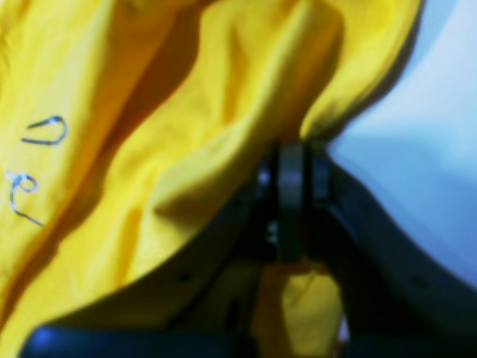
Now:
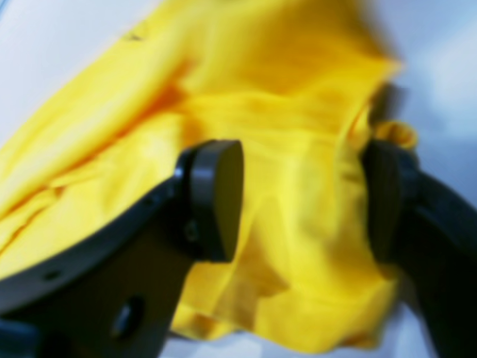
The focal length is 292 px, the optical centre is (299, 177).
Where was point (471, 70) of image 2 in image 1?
out of view
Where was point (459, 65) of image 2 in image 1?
out of view
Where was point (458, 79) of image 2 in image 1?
out of view
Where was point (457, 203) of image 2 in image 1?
on the gripper
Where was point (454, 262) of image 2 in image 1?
on the gripper
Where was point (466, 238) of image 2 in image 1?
on the gripper
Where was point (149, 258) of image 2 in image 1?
on the gripper
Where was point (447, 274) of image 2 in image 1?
on the gripper
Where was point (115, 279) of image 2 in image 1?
on the gripper
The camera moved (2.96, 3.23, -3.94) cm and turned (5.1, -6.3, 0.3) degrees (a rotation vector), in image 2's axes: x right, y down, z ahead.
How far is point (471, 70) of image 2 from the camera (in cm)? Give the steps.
In image 1: out of view, so can't triangulate
Depth by eye: about 12.2 cm
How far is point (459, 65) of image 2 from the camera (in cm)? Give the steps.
In image 1: out of view, so can't triangulate
Depth by eye: about 12.5 cm
